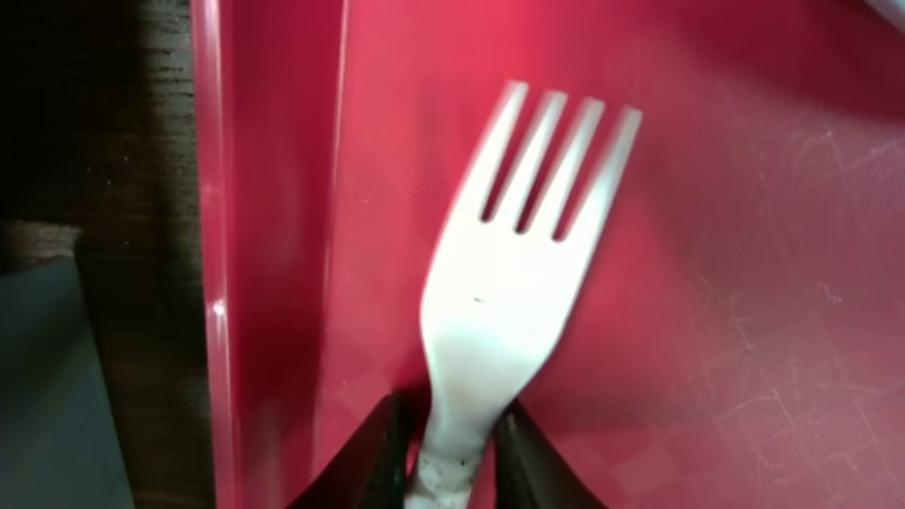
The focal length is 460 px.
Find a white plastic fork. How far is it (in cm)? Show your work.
Position in the image: (506, 275)
Endpoints: (428, 273), (563, 325)
Apparent span = sqrt((563 - 428)^2 + (325 - 273)^2) = 145 px
Physical span: about 2.6 cm
Distance = focal length * physical span / apparent span = 460 * 2.6 / 145 = 8.2 cm
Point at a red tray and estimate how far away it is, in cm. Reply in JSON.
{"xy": [714, 396], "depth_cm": 9.7}
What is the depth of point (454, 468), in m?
0.091
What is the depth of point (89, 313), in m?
0.093
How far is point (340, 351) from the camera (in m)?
0.095
